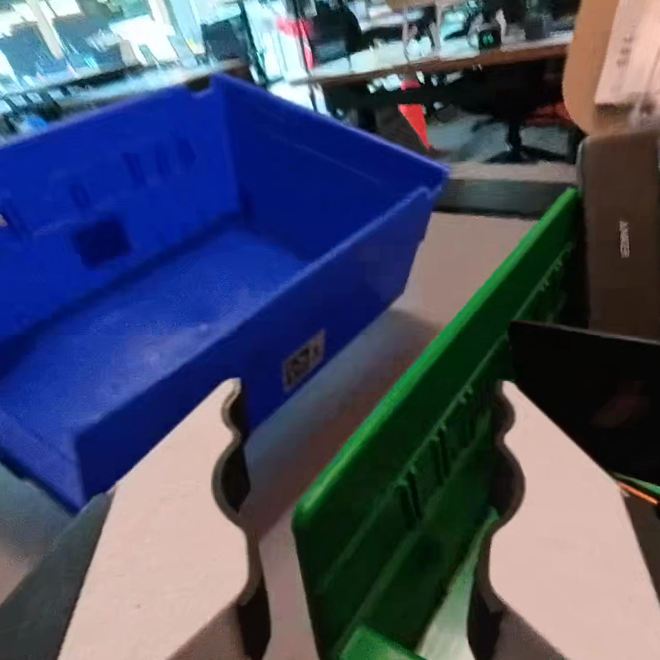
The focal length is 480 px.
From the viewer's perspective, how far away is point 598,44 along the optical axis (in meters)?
0.401

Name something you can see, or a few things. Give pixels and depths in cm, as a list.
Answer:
- green bin (422, 476): 16.1 cm

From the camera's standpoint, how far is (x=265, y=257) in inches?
16.59

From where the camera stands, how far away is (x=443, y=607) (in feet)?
0.592

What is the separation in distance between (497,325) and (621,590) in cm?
14.6

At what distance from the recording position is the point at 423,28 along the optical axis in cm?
226.0

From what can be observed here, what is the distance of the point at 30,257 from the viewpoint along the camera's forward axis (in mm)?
350

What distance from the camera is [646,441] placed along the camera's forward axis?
19.2cm

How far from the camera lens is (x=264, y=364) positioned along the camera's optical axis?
25.5 cm

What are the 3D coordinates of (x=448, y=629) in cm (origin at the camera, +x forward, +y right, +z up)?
(17.2, 4.9, -12.3)

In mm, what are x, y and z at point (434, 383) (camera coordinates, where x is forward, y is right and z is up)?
(161, 37, -20)

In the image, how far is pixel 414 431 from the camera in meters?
0.154
